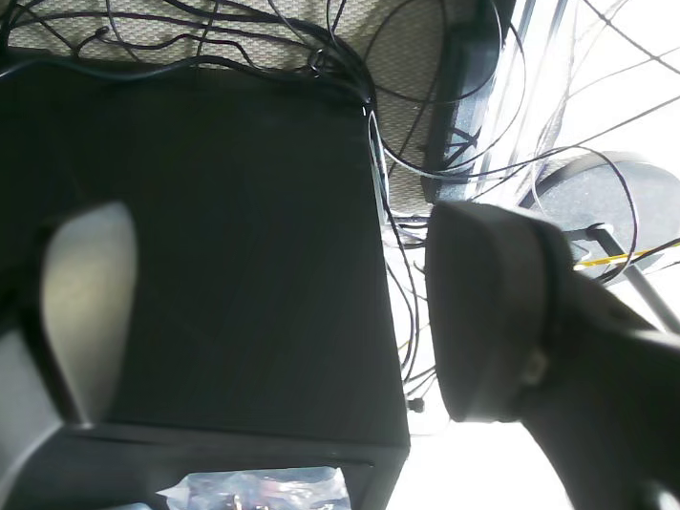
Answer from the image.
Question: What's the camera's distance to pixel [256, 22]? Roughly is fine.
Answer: That's 0.54 metres.

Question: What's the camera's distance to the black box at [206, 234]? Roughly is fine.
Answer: That's 0.35 metres.

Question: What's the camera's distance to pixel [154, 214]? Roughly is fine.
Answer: That's 0.36 metres.

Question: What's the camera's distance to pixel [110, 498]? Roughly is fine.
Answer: That's 0.27 metres.

